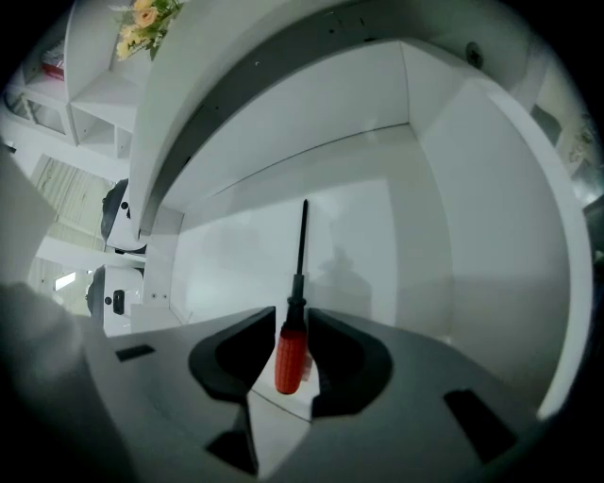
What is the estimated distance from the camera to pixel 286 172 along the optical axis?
0.156m

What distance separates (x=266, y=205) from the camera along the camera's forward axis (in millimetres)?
164

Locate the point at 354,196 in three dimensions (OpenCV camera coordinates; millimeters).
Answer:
(49, -36, 109)

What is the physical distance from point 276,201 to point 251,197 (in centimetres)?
4.9

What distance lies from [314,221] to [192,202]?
1.019 feet

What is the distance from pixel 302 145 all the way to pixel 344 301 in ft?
0.507

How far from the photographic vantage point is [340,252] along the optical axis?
109 mm

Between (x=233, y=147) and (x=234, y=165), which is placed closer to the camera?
(x=233, y=147)

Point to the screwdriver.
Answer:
[292,354]

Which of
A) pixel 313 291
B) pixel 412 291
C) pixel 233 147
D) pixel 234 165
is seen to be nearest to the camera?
pixel 412 291

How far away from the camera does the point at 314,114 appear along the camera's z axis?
0.321ft

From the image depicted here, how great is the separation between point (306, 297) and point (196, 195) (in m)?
0.290

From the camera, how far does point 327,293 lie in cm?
10.7

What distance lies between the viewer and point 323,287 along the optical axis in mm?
110

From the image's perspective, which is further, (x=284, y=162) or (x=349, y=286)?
(x=284, y=162)

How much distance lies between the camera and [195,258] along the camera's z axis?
0.826 ft

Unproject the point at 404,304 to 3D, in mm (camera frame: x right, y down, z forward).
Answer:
(73, 42, 76)

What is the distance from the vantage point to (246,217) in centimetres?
18.2
